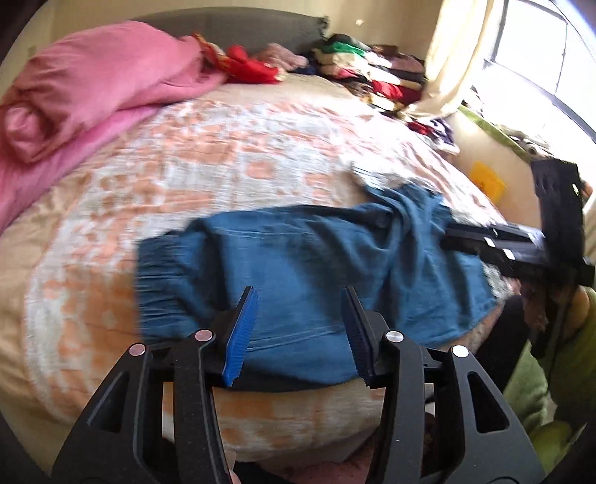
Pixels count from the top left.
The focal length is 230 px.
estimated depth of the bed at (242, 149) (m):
0.37
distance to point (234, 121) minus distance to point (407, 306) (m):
0.24
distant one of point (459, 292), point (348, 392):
point (459, 292)
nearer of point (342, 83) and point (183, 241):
point (183, 241)
